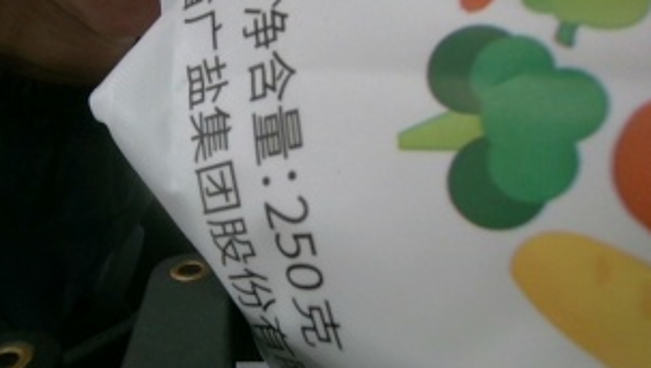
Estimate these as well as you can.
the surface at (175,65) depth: 8 centimeters
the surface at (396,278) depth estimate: 6 centimeters
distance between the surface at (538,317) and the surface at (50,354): 7 centimeters
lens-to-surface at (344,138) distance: 6 centimeters
